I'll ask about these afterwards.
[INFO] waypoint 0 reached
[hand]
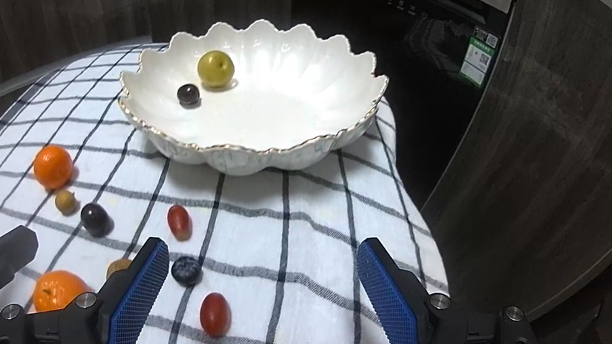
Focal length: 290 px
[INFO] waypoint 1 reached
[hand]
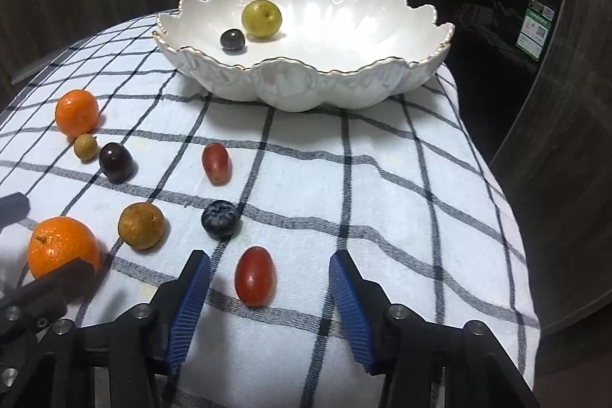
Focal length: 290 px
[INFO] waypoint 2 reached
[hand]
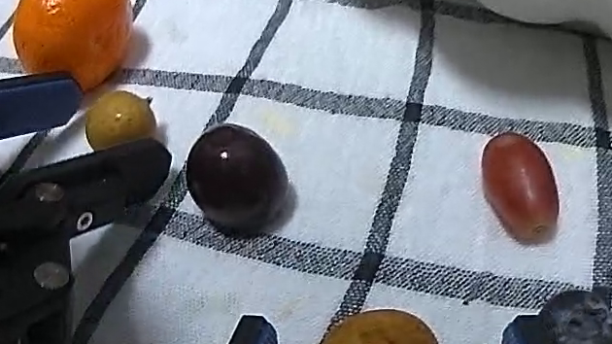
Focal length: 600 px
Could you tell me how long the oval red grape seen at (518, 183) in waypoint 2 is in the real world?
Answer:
3 centimetres
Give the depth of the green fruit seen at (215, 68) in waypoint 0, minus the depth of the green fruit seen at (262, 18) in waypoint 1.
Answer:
6 centimetres
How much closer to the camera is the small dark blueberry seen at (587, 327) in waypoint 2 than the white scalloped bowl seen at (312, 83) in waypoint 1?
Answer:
3 centimetres
